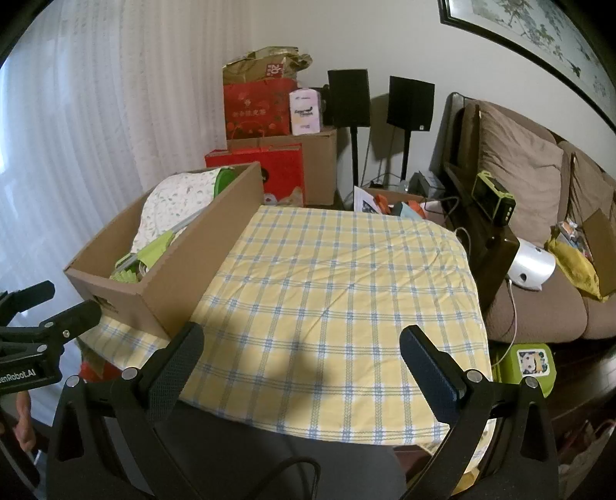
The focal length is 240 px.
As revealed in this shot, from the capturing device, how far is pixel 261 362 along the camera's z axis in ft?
0.75

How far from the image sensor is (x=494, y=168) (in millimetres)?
622

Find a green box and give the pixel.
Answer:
[529, 364]

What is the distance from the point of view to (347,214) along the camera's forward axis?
453 mm

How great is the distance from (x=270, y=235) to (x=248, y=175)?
12.1cm

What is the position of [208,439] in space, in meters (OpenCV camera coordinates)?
(-0.091, 0.176, 0.162)

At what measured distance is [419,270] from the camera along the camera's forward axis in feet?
1.05

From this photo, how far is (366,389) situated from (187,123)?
67.5 centimetres

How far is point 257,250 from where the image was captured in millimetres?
380

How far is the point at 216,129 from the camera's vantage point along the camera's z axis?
69.4 centimetres

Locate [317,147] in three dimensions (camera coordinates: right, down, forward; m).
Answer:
(0.049, -0.352, 0.715)

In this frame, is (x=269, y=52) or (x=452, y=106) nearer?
(x=269, y=52)

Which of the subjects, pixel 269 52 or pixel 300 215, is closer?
pixel 300 215

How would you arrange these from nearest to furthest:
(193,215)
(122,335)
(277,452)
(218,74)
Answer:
1. (277,452)
2. (122,335)
3. (193,215)
4. (218,74)

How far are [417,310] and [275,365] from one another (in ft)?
0.60

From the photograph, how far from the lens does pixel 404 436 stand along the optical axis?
0.15m

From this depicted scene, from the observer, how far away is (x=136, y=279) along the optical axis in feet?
0.95

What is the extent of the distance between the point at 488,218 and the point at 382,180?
725 millimetres

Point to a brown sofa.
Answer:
(539, 215)
